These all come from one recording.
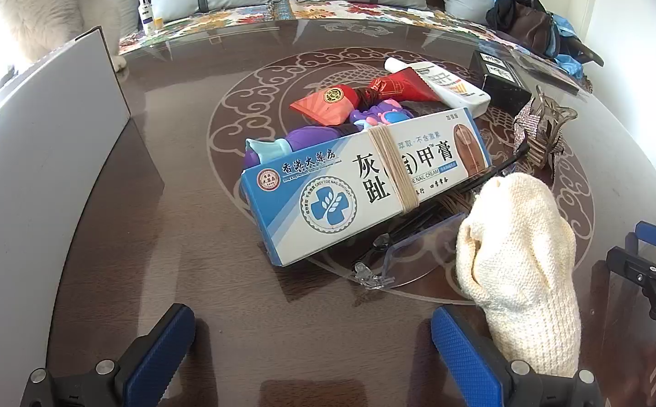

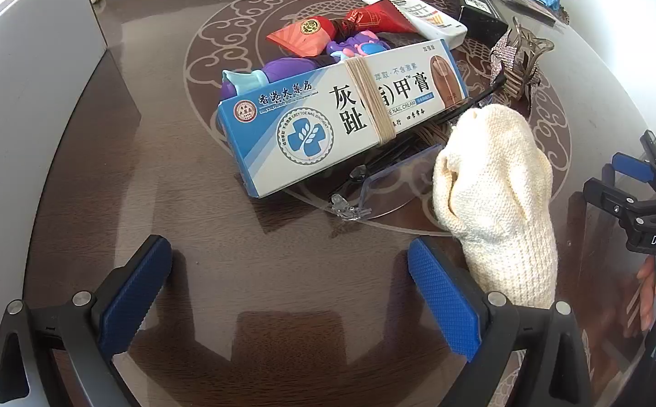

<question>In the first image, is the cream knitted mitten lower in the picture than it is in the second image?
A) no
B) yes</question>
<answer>B</answer>
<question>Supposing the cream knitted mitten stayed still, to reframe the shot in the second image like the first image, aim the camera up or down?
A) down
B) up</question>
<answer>B</answer>
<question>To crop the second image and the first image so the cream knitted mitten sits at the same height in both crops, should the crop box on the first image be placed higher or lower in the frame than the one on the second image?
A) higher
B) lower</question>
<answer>B</answer>
